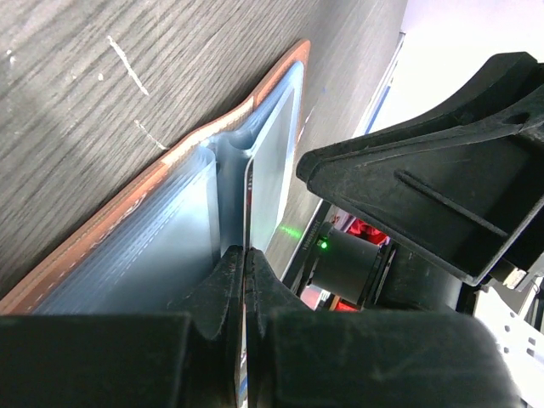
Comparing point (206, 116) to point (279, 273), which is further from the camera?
point (279, 273)

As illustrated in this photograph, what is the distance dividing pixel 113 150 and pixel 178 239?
0.116ft

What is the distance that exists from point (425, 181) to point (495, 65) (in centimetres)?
8.5

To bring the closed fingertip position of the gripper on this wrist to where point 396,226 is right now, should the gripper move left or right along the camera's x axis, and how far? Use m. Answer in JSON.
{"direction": "right", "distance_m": 0.064}

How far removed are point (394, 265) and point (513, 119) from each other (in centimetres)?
21.5

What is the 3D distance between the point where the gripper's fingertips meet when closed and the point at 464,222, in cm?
9.3

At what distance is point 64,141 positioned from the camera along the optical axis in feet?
0.213

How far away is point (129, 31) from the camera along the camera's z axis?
0.070 m

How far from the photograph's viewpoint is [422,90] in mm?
521

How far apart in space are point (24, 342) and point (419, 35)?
1.730ft

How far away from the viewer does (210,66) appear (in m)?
0.101

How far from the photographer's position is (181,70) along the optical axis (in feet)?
0.294

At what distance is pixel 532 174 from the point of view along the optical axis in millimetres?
149

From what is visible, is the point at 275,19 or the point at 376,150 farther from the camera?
the point at 376,150

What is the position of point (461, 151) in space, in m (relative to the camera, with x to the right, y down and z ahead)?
(0.074, -0.021, 0.149)

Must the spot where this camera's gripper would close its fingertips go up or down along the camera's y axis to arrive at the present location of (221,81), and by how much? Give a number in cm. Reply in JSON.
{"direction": "up", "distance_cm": 5.6}

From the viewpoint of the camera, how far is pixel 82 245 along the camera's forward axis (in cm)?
7.6

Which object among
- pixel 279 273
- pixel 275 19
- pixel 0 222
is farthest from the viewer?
pixel 279 273

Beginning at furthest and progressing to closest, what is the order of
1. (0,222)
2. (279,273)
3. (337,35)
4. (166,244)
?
(279,273)
(337,35)
(166,244)
(0,222)

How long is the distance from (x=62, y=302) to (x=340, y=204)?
0.356ft

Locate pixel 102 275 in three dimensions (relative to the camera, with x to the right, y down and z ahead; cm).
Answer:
(-3.8, 1.6, 8.0)

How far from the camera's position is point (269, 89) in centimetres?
13.9

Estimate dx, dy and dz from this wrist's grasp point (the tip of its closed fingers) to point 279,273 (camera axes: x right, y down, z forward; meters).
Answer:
(0.018, 0.040, 0.162)

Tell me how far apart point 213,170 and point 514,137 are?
11.6 centimetres

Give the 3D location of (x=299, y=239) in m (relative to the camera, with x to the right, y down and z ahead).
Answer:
(0.025, 0.032, 0.340)

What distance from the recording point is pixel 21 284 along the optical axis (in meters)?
0.066

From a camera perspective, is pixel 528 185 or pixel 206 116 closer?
pixel 206 116
